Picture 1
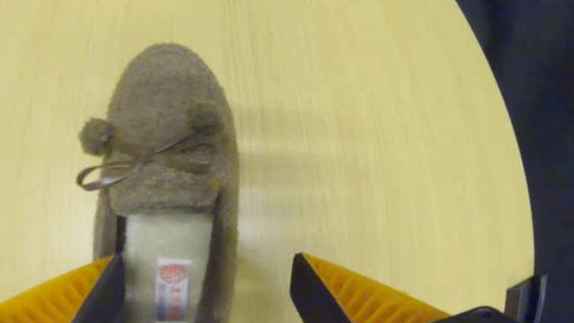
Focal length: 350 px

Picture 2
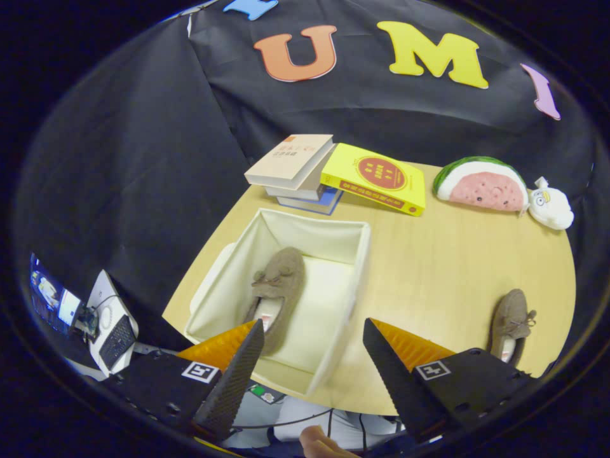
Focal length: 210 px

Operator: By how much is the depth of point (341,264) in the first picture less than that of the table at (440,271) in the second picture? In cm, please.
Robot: 9.9 centimeters
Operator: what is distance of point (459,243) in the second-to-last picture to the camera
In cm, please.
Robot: 28.5 centimeters
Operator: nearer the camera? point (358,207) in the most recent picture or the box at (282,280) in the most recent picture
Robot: the box at (282,280) in the most recent picture
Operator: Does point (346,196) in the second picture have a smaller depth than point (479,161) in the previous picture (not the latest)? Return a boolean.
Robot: false
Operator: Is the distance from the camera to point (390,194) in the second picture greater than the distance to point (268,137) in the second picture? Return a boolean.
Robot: false
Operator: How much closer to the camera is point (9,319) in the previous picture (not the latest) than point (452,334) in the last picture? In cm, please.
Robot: 17.2 centimeters
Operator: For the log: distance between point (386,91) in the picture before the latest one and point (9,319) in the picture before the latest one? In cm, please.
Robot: 32.2 centimeters
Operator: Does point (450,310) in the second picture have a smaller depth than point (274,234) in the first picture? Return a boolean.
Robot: false
